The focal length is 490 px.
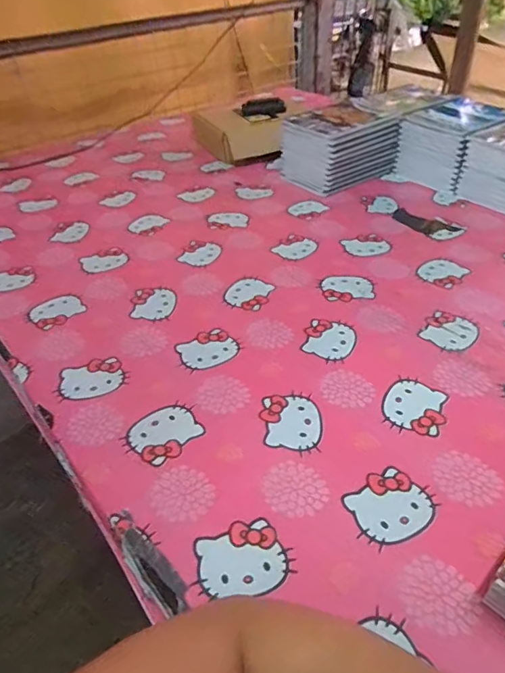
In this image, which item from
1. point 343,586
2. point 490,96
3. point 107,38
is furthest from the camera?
point 490,96

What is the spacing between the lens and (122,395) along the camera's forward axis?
0.60m

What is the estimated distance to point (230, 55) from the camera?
1674 mm

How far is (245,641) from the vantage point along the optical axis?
0.29 m

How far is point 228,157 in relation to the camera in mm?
1166

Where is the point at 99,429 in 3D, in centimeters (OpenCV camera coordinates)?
(-17.3, 10.7, 55.7)

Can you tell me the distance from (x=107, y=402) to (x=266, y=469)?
0.22 m

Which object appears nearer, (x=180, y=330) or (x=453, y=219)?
(x=180, y=330)

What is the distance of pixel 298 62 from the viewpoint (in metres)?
1.80

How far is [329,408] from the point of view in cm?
56.9

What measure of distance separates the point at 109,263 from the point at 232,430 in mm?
442

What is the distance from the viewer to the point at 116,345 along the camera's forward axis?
674 millimetres

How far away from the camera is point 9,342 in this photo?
682mm

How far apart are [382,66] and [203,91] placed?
0.83 metres

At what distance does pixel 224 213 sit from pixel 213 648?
2.715 feet

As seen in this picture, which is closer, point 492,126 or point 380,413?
point 380,413

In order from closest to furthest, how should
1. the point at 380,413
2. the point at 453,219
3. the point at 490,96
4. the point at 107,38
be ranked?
1. the point at 380,413
2. the point at 453,219
3. the point at 107,38
4. the point at 490,96

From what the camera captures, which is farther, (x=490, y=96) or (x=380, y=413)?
(x=490, y=96)

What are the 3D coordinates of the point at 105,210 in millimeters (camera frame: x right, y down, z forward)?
(-298, -254, 1032)

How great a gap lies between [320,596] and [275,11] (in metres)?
1.79

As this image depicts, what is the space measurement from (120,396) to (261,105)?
3.028ft

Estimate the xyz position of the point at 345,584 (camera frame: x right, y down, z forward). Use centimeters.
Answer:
(8.0, 21.5, 40.5)

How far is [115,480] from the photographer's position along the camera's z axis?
0.50m
